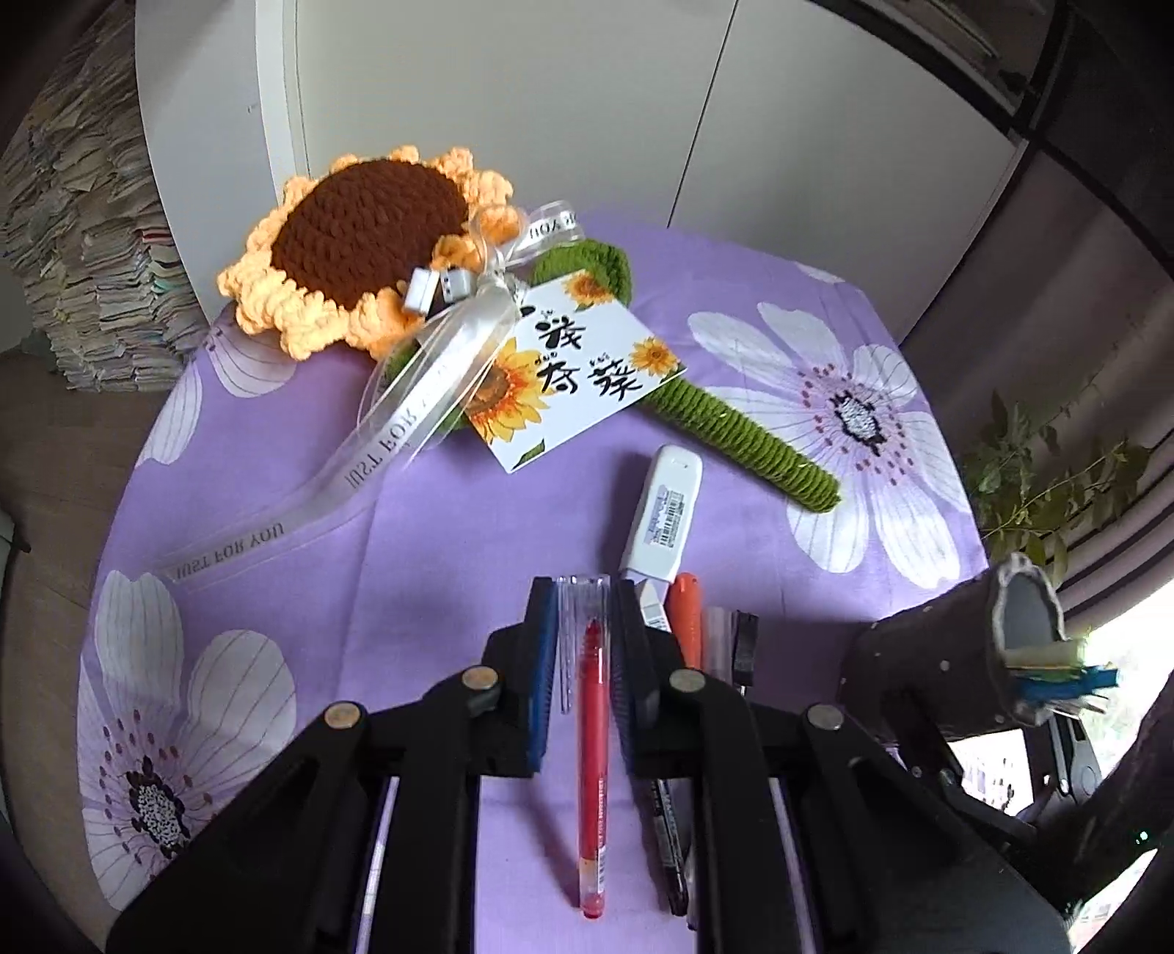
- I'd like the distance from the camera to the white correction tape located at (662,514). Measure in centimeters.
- In this image, the depth of the white correction tape located at (662,514) is roughly 19.5 centimeters.
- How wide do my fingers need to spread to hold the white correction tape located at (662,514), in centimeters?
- The estimated width of the white correction tape located at (662,514) is 2.5 centimeters.
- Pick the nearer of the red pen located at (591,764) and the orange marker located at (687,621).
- Between the red pen located at (591,764) and the orange marker located at (687,621), the one more in the foreground is the red pen.
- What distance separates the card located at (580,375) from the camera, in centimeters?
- Looking through the camera, the card located at (580,375) is about 21.3 centimeters away.
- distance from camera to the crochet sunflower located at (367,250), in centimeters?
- Looking through the camera, the crochet sunflower located at (367,250) is about 20.2 centimeters away.
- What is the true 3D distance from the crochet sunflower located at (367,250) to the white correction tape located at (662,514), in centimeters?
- The estimated distance from the white correction tape located at (662,514) to the crochet sunflower located at (367,250) is 20.8 centimeters.
